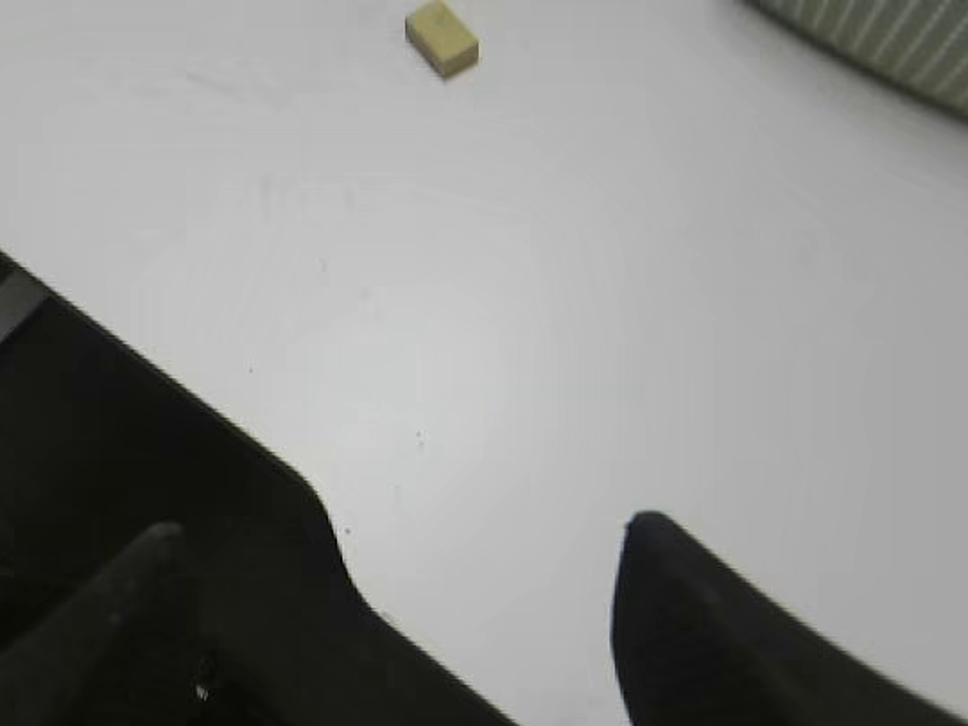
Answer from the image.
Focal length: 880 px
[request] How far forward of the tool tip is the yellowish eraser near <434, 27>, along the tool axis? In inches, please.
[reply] Still 13.8in.
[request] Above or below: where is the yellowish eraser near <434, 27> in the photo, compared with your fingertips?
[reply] The yellowish eraser near <434, 27> appears above the fingertips in the photo.
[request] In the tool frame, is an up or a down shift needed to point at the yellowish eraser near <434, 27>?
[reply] Move up.
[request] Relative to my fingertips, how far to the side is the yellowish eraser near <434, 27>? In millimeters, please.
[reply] Something like 18mm to the right.
